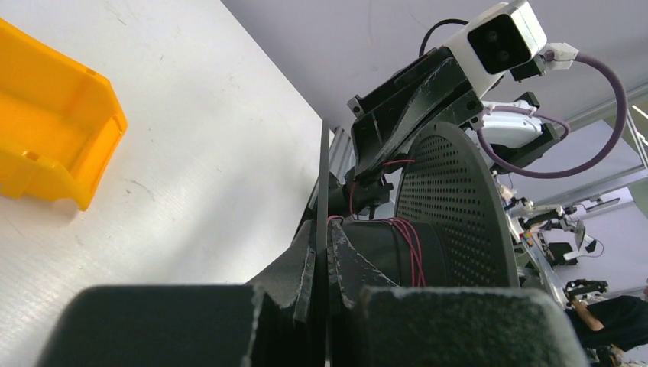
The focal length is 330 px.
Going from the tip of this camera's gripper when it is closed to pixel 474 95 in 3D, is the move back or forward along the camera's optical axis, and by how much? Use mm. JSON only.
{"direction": "forward", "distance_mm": 120}

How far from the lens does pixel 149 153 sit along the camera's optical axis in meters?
0.428

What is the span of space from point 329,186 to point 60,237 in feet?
1.577

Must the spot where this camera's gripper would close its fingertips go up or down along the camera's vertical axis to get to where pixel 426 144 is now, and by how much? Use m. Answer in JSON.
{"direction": "up", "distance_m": 0.043}

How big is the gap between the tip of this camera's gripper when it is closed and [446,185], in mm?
61

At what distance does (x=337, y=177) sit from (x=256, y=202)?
0.275 metres

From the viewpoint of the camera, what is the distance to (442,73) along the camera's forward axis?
262mm

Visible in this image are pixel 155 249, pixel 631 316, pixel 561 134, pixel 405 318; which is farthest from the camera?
pixel 631 316

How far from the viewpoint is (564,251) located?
3193 mm

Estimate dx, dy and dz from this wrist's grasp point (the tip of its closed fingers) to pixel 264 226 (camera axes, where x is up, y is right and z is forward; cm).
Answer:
(-4.5, -10.1, 38.2)

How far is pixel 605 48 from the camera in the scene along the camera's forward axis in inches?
28.19

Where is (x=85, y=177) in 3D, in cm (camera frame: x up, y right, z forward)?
(1.0, -23.6, 31.7)

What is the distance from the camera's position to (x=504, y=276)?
11.0 cm

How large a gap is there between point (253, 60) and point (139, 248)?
0.493 metres

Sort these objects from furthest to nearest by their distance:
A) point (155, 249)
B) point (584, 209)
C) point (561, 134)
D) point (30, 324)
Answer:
1. point (584, 209)
2. point (561, 134)
3. point (155, 249)
4. point (30, 324)

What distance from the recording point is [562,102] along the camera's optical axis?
31.66 inches

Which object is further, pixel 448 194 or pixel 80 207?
pixel 80 207

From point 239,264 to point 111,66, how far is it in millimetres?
319

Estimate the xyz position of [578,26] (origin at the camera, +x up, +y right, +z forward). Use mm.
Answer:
(342, 532, 697)

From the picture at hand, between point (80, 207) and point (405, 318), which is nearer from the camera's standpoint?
point (405, 318)

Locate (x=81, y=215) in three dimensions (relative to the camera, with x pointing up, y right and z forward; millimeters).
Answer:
(-30, -255, 338)

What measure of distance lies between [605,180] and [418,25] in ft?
9.012

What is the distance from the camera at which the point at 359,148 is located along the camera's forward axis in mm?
274

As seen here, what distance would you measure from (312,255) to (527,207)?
2827 millimetres

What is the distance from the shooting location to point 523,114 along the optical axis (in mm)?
497

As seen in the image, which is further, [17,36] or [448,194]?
[17,36]

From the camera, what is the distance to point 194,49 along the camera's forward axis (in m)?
0.585
